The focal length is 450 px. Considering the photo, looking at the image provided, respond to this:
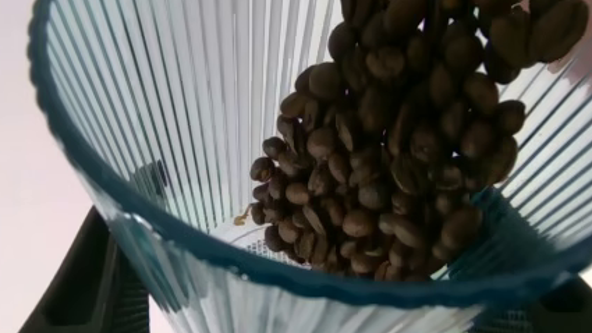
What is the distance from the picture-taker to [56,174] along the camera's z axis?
1.205ft

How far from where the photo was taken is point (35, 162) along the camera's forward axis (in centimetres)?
35.5

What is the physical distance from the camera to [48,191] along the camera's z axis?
14.57 inches

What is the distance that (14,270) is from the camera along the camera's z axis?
1.266 feet

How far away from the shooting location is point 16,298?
0.40 meters
